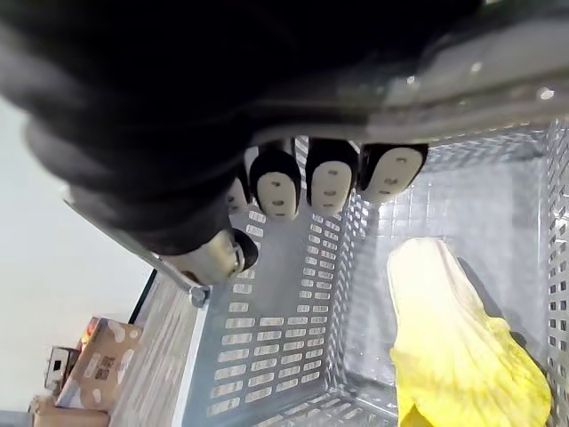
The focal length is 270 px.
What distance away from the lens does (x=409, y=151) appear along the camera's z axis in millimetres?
74

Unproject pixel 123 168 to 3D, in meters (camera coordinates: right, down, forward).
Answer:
(-0.032, -0.011, 0.054)

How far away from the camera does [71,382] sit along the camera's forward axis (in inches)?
50.52

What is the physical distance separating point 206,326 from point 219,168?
0.164 meters

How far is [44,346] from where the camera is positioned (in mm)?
1389

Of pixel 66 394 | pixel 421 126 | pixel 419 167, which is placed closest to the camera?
pixel 421 126

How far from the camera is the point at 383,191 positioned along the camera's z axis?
0.102m

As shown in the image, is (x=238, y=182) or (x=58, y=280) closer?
(x=238, y=182)

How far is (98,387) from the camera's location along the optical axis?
1.346m

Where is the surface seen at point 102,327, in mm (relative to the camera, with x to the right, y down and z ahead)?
(-950, 559, 1437)

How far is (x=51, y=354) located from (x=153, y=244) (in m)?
1.886

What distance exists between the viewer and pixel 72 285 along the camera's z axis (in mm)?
1525

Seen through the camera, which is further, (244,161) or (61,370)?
(61,370)

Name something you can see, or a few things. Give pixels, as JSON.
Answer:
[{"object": "mesh wall", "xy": [267, 356]}]

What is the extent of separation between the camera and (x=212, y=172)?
61 millimetres

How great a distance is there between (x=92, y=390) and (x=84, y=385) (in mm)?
45

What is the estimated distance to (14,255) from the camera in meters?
1.391
